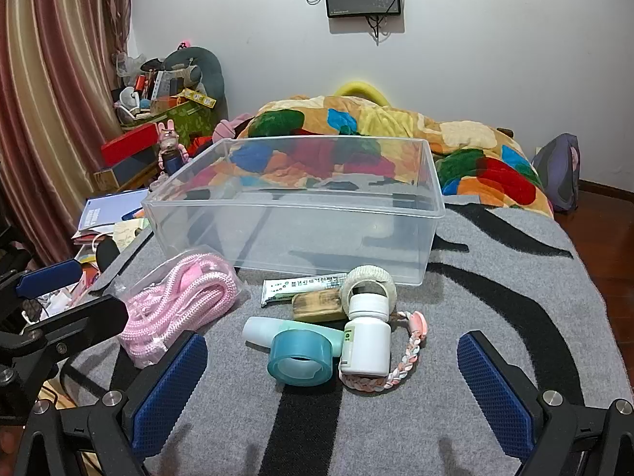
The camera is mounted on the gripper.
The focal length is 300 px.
What's the minimum gripper opening that fits around the blue tape roll near 300,354 in centimeters? 3.6 cm
Planning a pinch grasp on the white pill bottle: how wide is it in centimeters? 2.7 cm
Tell me which of the white pill bottle and the colourful quilt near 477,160 sits nearer to the lens. the white pill bottle
what is distance of the blue tape roll near 300,354 to the camera
(Unit: centimeters) 15.6 cm
